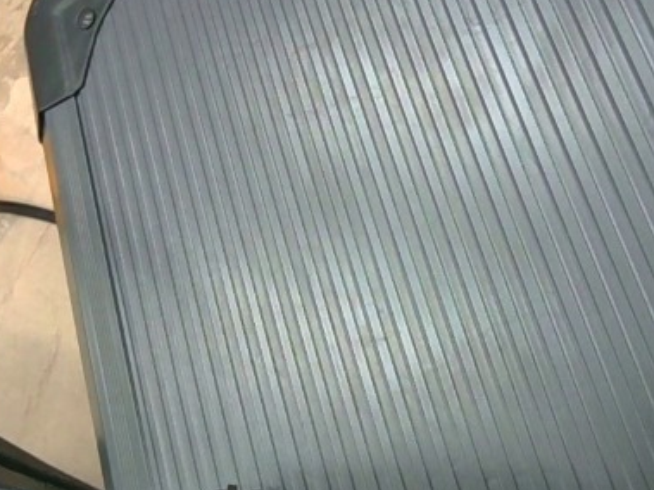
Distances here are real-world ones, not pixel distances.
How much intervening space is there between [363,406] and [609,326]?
0.152 feet

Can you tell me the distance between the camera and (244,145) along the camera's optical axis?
16.9 centimetres

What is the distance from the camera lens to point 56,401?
309 millimetres

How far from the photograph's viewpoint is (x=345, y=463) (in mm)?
142

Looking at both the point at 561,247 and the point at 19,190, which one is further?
the point at 19,190

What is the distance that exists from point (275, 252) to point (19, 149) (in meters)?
0.239

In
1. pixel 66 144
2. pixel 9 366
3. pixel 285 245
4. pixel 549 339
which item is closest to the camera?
pixel 549 339

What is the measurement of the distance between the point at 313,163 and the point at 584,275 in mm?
60

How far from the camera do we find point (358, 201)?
0.505ft

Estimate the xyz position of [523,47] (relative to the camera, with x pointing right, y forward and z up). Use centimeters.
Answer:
(3.5, 14.5, 3.6)

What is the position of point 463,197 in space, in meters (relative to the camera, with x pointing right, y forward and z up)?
(0.025, 0.143, 0.008)

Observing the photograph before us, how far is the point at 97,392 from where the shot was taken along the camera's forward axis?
0.172 metres

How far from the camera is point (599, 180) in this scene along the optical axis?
13.3 cm

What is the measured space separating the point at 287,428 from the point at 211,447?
1.9 centimetres

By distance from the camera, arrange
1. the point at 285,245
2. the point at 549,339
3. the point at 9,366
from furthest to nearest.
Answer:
the point at 9,366
the point at 285,245
the point at 549,339

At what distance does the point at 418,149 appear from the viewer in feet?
0.492

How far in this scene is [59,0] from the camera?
206 mm

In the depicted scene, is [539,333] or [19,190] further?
[19,190]

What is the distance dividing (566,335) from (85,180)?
12.2 centimetres

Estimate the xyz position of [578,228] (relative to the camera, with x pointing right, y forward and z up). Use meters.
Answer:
(0.042, 0.133, 0.002)

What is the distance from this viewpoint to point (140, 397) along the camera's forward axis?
0.550 ft

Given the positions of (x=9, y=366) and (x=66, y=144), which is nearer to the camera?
(x=66, y=144)
